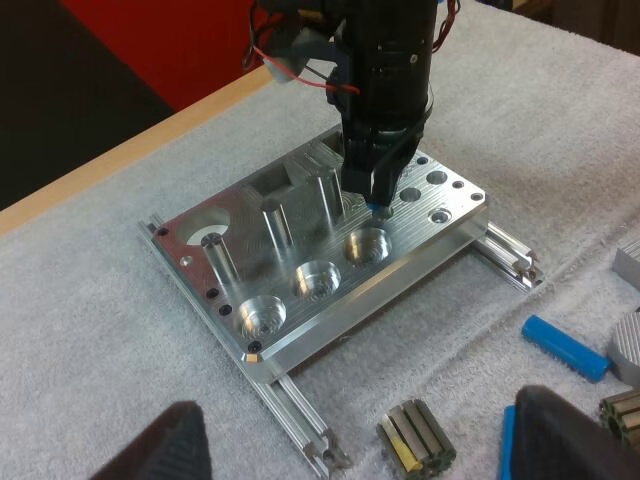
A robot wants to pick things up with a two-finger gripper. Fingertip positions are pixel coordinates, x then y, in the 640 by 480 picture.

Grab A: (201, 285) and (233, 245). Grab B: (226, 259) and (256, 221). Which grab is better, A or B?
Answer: A

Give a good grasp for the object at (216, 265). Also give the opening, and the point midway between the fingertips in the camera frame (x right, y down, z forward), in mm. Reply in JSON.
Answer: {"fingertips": [[200, 273], [247, 259]], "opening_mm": 38, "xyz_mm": [-84, 12, 473]}

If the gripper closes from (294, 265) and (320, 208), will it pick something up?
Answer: No

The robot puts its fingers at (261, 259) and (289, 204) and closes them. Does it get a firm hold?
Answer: Yes

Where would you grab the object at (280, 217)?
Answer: [[257, 240], [302, 224]]

